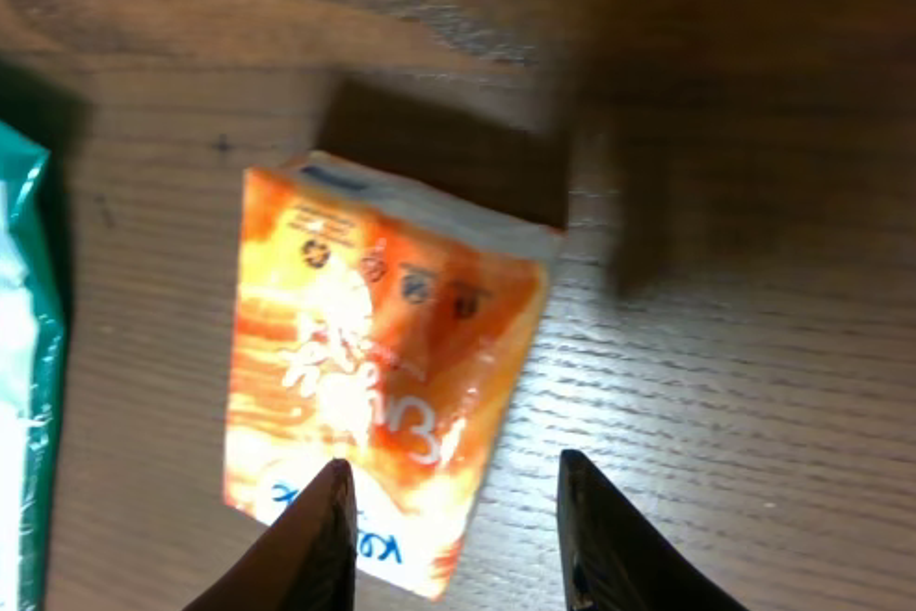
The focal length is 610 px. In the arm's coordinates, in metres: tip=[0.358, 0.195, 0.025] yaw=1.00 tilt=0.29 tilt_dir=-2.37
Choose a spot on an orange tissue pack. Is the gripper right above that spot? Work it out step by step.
Orange tissue pack: pixel (394, 277)
Spot straight below the gripper: (454, 481)
Error right in the image ≈ -0.010 m
Error up in the image ≈ 0.035 m
Image right, in the arm's axes = (cos(yaw), sin(yaw)) = (cos(1.00), sin(1.00)) = (0.540, 0.841)
Image up, in the arm's axes = (-sin(yaw), cos(yaw)) = (-0.841, 0.540)
Move = error right · image right + error up · image up = -0.010 · (0.540, 0.841) + 0.035 · (-0.841, 0.540) = (-0.035, 0.010) m
New position = tip + move = (0.358, 0.195) + (-0.035, 0.010) = (0.323, 0.205) m
Length of the move = √((-0.035)² + 0.010²) = 0.036 m
Lined up (within 0.02 m)? 0.036 ≥ 0.02, so no
